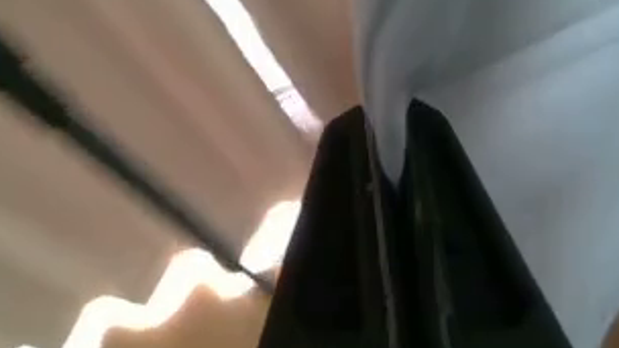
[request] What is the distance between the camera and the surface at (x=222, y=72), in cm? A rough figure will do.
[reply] 81 cm
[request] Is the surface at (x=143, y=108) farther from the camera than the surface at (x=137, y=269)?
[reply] no
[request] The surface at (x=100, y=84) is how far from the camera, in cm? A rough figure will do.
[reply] 75 cm
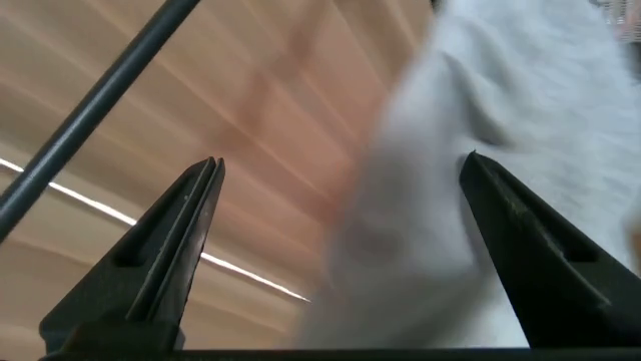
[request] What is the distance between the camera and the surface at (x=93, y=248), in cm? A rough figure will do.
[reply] 58 cm
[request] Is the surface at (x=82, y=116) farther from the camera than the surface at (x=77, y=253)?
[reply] no
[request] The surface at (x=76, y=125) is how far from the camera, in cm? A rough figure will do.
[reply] 27 cm
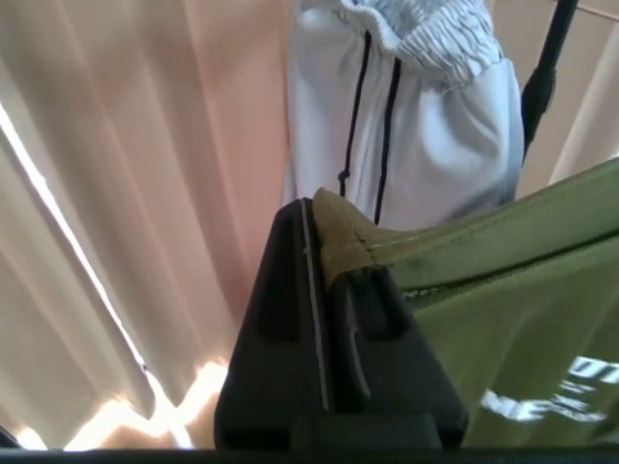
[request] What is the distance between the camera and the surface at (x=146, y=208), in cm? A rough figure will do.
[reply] 68 cm
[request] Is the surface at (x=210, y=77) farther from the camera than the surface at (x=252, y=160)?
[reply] no
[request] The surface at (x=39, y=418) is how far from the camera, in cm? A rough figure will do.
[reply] 85 cm
